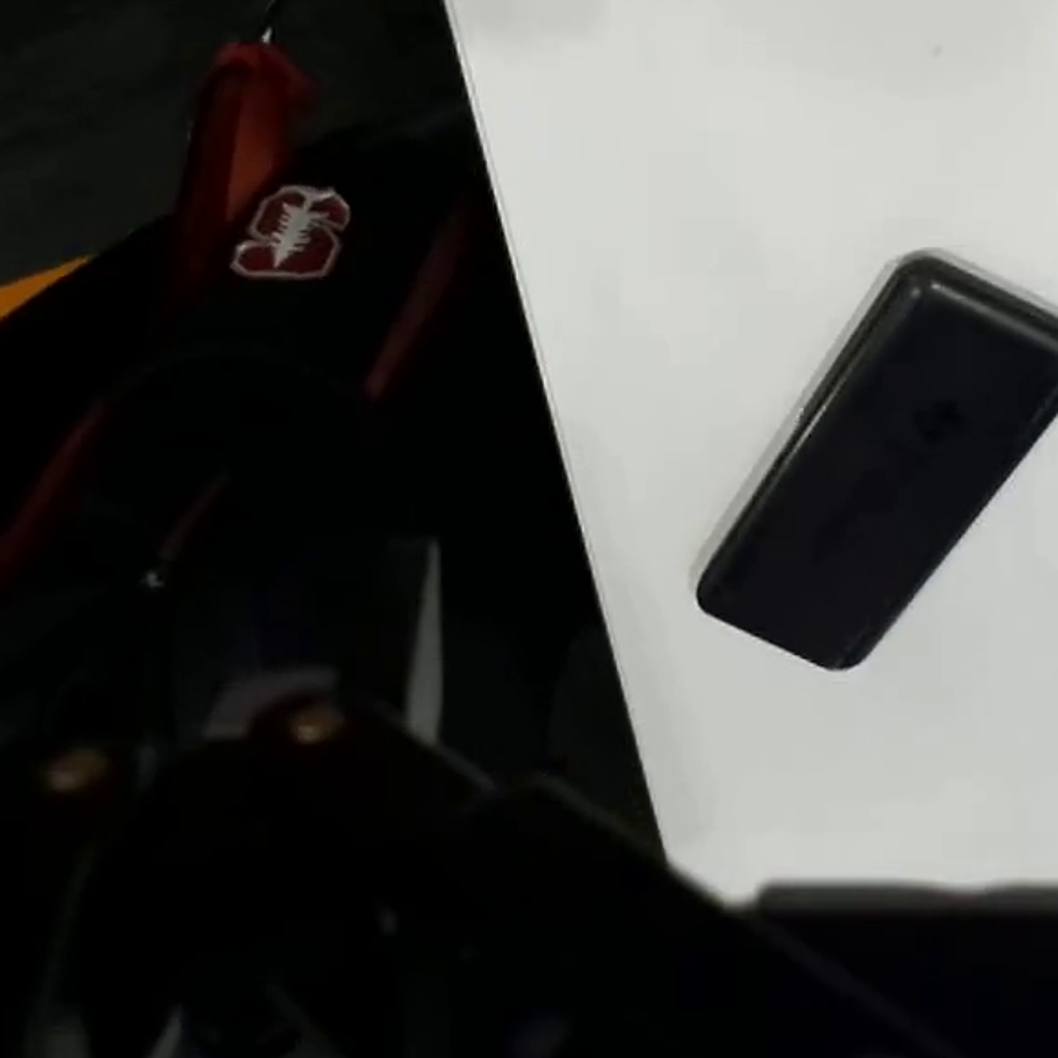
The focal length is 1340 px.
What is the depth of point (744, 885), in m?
0.726
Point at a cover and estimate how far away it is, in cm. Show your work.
Pixel: (874, 491)
Opposite edges: (800, 408), (974, 523)
Size in pixels = √((974 - 800)² + (523 - 408)²) = 209 px
True size ≈ 8.9 cm
Distance = focal length × true size / size in pixels = 1340 × 8.9 / 209 = 57.1 cm
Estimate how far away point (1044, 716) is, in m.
0.630
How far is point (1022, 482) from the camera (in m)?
0.567
